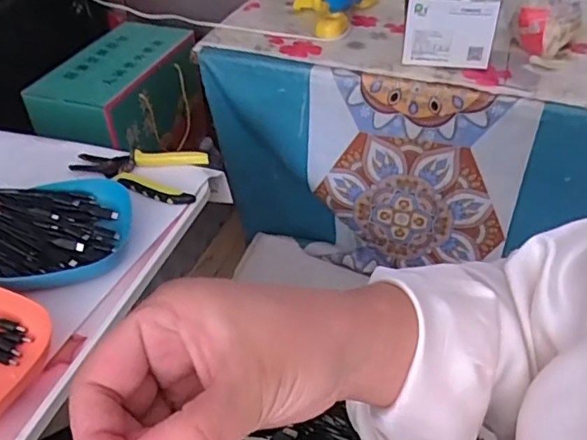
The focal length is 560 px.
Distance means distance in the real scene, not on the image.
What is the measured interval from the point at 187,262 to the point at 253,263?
0.936ft

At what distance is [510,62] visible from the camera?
2.636 feet

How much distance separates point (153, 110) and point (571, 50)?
0.683 m

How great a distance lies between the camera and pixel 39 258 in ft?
1.659

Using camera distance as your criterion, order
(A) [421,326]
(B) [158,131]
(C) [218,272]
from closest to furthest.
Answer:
(A) [421,326] < (B) [158,131] < (C) [218,272]

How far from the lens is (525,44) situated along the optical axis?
807mm

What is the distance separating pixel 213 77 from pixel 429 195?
0.379 meters

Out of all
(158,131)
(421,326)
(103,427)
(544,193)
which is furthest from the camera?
(158,131)

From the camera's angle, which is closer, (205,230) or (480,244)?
(480,244)

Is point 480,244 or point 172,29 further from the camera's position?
point 172,29

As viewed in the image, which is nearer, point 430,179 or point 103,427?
point 103,427

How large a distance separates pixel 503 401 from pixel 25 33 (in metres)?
1.097

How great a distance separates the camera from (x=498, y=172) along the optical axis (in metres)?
0.792

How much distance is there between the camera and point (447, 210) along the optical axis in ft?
2.807

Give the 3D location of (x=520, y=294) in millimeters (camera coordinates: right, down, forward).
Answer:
(135, 44, 330)

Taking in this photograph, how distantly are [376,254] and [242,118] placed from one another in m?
0.343

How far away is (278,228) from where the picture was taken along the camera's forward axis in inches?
42.30

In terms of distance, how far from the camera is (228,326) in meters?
0.213

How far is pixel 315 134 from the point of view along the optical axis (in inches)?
33.61

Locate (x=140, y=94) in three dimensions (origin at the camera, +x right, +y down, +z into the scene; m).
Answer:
(-0.260, -0.213, 0.945)

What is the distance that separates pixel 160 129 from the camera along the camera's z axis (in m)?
1.023

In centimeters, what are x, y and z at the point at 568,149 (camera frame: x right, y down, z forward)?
(36.6, -9.4, 74.0)
